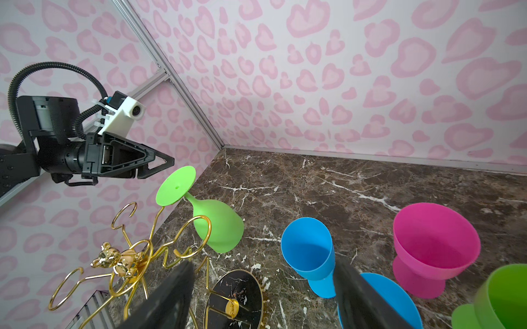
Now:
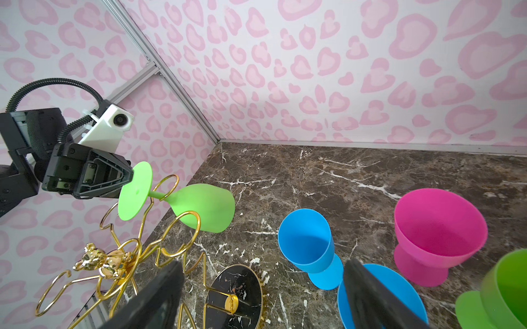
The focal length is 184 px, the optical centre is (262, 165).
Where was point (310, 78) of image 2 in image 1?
[315, 91]
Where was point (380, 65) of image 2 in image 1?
[382, 82]
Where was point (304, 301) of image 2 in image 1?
[303, 308]
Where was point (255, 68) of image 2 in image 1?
[262, 79]
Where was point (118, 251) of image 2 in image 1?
[130, 251]
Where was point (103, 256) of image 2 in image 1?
[118, 255]
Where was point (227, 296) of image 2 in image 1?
[228, 300]
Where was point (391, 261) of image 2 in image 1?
[390, 271]
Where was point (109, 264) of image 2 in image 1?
[123, 263]
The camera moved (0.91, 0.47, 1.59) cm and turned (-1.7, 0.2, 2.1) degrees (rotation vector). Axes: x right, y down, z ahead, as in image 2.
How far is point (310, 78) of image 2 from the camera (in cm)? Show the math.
Same point in image 1: (315, 91)
Lens distortion: small
Corrected for the turn = (315, 91) rotated by (1.7, -0.2, -2.1) degrees = (312, 83)
Shift in y = 83 − 78 = 5 px, too small to triangulate
Depth ≈ 50.0 cm
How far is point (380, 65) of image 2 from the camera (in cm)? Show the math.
Same point in image 1: (382, 82)
Lens distortion: small, but non-square pixels can throw off triangulation
Depth ≈ 40.3 cm
